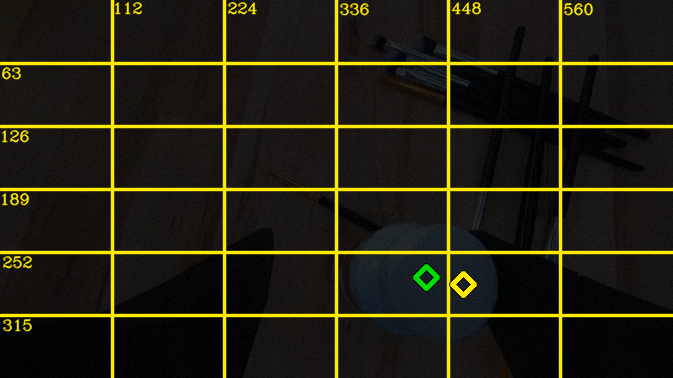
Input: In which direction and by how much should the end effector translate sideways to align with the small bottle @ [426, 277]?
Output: Right by 10 mm
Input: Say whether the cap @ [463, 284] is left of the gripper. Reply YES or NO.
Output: NO
